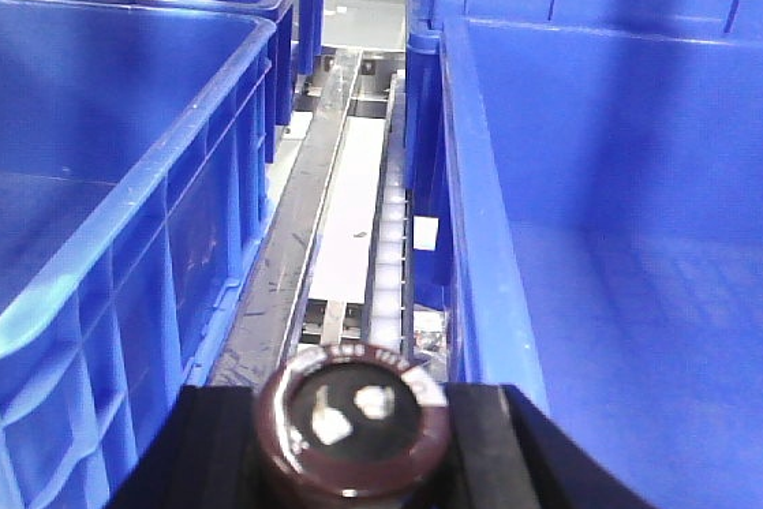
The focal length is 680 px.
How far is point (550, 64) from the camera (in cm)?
50.4
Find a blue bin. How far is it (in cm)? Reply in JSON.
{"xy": [88, 224], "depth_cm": 24.1}
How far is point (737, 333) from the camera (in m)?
0.458
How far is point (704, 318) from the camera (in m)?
0.469
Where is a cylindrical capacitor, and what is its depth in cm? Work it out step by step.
Position in the image: (351, 419)
Opposite edges: (264, 472), (433, 472)
Size in pixels = 433 − 264 = 169 px
Actual size ≈ 2.2 cm
Depth = focal length × actual size / size in pixels = 680 × 2.2 / 169 = 8.9 cm
